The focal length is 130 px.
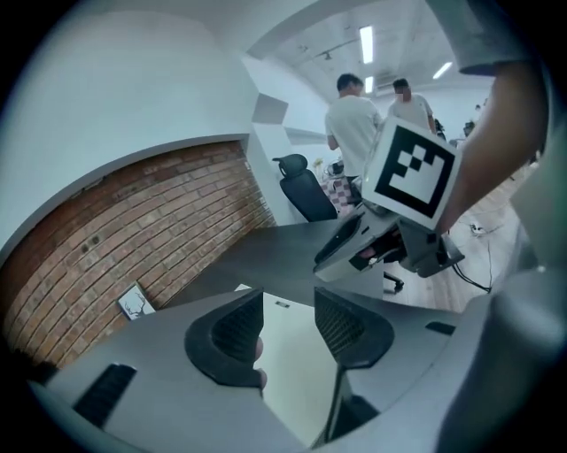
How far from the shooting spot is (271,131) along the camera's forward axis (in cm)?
93.7

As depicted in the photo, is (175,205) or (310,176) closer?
(175,205)

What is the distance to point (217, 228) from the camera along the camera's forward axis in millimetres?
755

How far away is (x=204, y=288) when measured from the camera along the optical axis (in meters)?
0.491

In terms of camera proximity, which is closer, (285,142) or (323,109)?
(285,142)

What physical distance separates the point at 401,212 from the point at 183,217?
2.683 feet

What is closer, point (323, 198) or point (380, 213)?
point (380, 213)

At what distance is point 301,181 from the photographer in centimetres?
88.0

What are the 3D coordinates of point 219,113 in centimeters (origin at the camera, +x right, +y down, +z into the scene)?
(-41.8, -69.8, 63.4)

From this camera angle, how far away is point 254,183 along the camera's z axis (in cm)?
101.7

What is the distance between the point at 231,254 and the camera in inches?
27.62

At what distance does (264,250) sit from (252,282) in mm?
188

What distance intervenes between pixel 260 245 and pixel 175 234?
0.444m

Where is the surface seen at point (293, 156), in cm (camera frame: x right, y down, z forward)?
(5.2, -49.5, 88.9)

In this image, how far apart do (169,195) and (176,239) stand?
23.2 cm

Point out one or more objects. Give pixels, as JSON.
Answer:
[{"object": "folder", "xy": [291, 372]}]

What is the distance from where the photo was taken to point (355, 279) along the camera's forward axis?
0.935ft

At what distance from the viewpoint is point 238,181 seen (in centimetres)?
90.1
